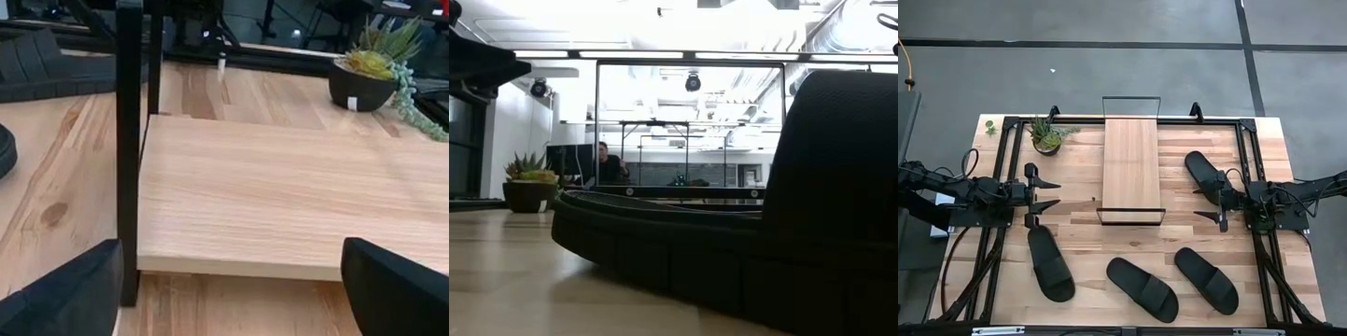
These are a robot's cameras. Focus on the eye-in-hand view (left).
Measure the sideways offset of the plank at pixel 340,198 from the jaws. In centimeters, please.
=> 9.9cm right.
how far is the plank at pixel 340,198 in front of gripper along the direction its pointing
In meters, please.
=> 0.196m.
